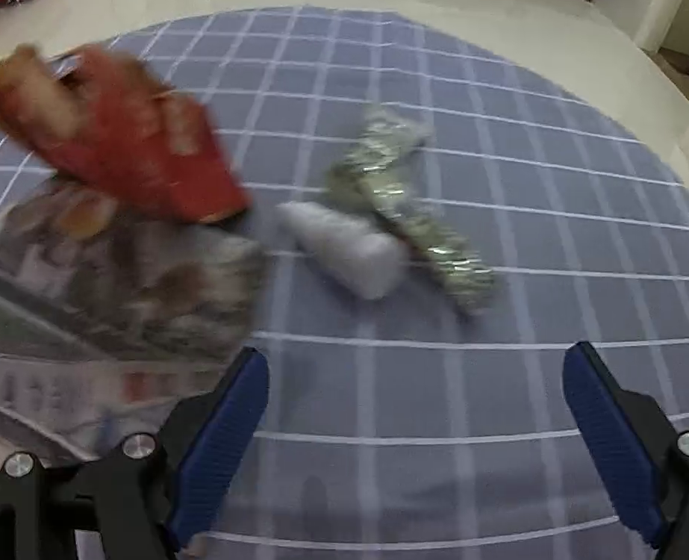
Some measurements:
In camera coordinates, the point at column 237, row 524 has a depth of 13 cm.
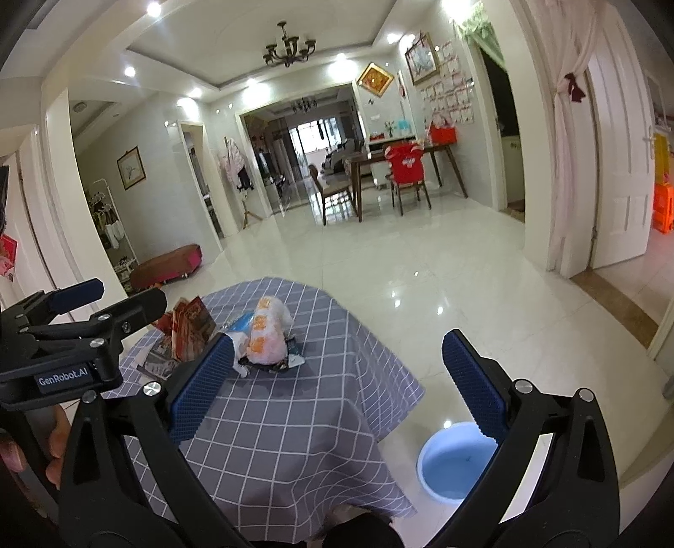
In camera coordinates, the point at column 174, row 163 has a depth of 263 cm.
